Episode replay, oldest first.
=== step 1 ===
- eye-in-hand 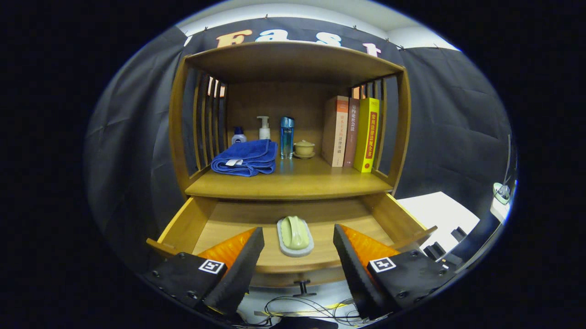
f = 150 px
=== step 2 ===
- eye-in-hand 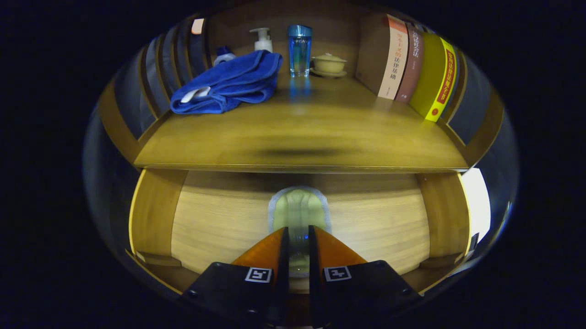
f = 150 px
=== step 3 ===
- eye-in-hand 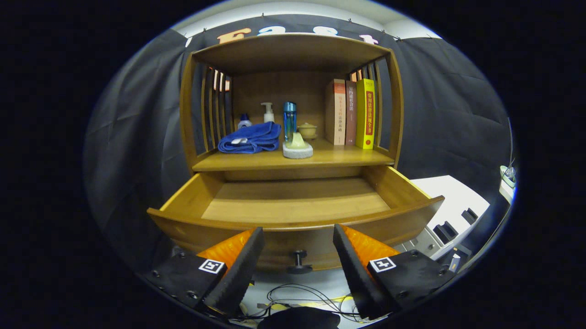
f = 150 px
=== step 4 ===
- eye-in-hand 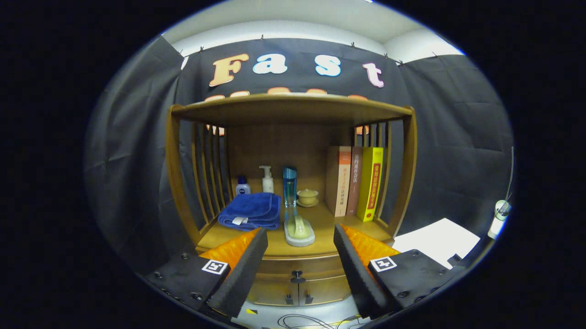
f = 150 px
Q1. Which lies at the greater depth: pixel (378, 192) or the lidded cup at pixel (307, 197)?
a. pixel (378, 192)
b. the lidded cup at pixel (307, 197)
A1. b.

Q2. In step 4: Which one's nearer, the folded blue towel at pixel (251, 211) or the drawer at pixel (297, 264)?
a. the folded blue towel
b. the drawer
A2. b.

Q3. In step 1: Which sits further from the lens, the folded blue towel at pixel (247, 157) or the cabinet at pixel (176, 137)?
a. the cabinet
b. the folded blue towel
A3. b.

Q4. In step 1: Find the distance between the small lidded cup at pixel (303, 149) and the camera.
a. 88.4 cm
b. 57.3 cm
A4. b.

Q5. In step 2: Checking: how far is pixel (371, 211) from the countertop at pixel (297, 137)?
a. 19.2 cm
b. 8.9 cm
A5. a.

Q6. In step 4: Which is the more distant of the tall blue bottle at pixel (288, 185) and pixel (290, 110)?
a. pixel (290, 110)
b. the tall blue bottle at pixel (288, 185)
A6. b.

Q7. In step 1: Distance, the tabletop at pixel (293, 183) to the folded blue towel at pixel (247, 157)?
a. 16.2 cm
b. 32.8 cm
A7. a.

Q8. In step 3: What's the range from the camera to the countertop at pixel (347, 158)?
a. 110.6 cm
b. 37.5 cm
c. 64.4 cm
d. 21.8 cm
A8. b.

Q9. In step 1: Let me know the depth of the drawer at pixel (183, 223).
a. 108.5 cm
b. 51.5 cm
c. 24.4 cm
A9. c.

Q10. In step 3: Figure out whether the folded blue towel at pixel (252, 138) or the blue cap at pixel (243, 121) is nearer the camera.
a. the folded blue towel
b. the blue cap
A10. a.

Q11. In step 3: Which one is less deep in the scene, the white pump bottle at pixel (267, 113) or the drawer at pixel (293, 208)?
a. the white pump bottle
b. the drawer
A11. b.

